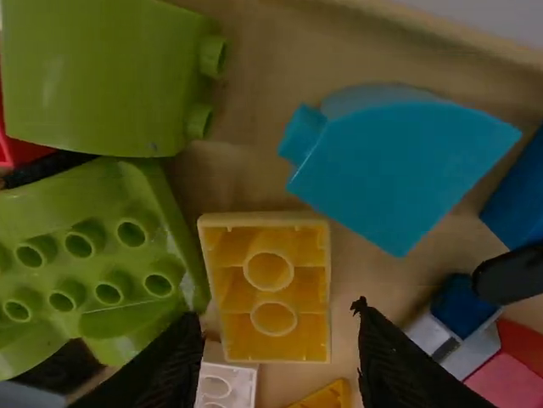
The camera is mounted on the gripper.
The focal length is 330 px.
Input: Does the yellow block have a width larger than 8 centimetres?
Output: No.
